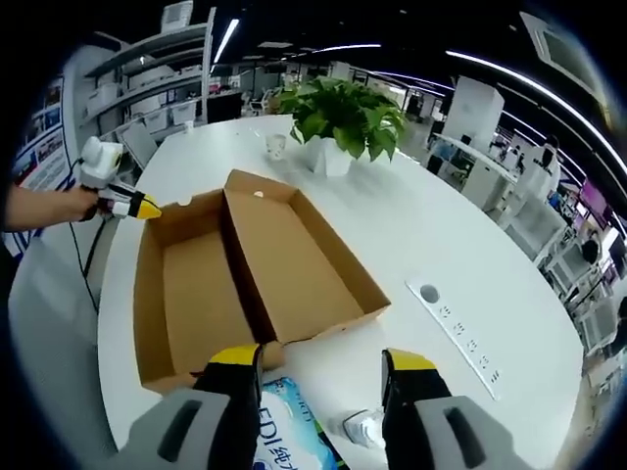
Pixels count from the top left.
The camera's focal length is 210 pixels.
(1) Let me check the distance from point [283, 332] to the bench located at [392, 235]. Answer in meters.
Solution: 0.339 m
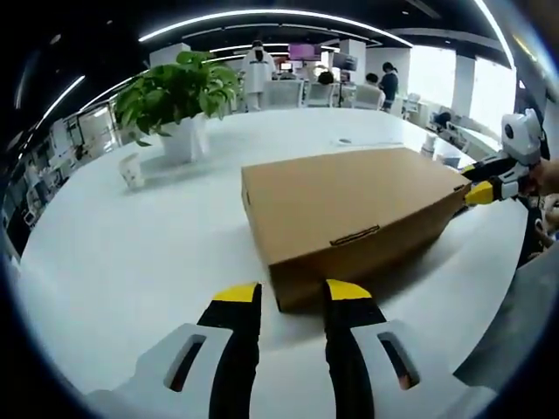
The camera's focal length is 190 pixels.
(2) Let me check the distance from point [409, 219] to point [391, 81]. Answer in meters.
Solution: 3.844 m
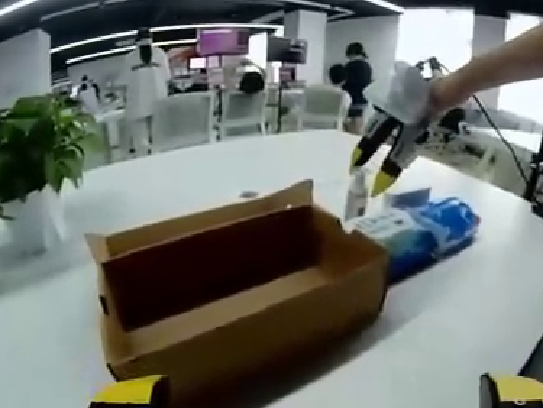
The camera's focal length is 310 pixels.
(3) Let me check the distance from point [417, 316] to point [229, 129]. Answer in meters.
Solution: 2.774 m
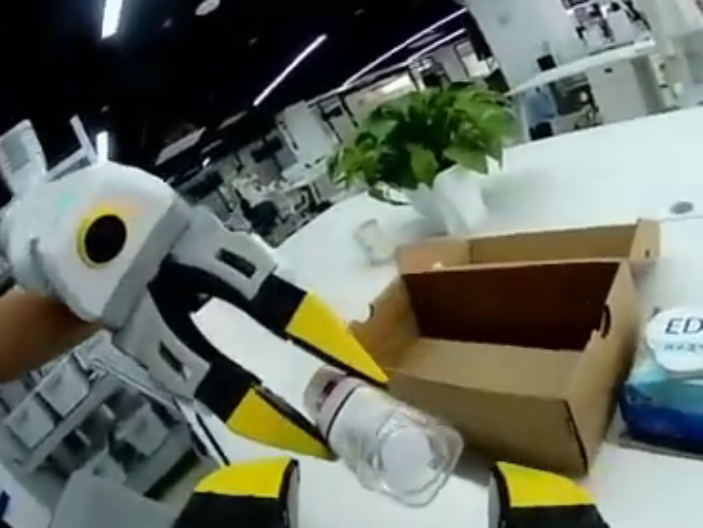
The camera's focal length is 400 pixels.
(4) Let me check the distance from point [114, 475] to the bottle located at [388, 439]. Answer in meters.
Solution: 2.569 m
